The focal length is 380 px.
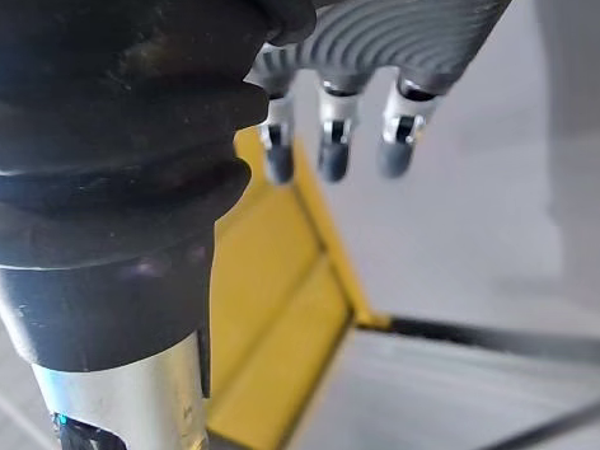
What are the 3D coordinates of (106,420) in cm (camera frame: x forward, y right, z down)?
(8.4, -4.3, 4.3)

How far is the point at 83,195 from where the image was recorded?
62 millimetres

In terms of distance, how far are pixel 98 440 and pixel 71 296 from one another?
3.8 cm

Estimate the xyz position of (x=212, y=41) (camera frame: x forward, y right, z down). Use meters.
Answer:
(0.064, -0.015, -0.031)

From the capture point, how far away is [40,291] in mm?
68

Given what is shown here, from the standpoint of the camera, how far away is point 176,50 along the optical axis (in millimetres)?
60

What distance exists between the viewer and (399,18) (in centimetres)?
9.7

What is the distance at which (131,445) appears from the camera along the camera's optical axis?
0.09 m

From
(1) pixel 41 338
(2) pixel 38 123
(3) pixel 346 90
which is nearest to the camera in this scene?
(2) pixel 38 123

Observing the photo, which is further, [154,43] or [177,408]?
[177,408]

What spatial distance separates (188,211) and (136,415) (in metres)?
0.05

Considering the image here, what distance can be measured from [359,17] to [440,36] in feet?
0.08

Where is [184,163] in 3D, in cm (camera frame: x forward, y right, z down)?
(7.0, -2.1, -1.1)

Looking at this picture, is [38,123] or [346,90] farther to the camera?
[346,90]

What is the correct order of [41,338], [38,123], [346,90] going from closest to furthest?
1. [38,123]
2. [41,338]
3. [346,90]

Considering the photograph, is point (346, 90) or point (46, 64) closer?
point (46, 64)

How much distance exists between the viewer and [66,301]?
0.231 ft

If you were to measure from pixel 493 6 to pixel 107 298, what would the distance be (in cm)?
10.7

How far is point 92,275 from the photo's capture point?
0.07 m

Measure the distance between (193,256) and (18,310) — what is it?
3.3 centimetres

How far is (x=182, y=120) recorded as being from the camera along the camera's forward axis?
0.06m

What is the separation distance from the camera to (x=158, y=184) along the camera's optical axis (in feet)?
0.22

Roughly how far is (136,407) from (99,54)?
7.3 centimetres
